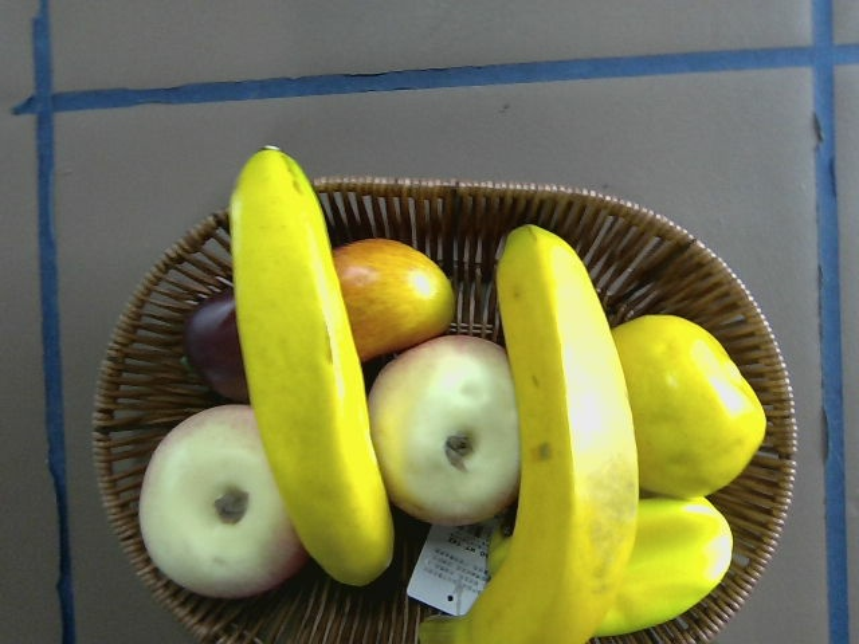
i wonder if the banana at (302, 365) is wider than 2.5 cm yes
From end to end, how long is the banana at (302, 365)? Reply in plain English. Looks like 17 cm.
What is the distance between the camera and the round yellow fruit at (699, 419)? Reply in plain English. Somewhere near 24 cm.
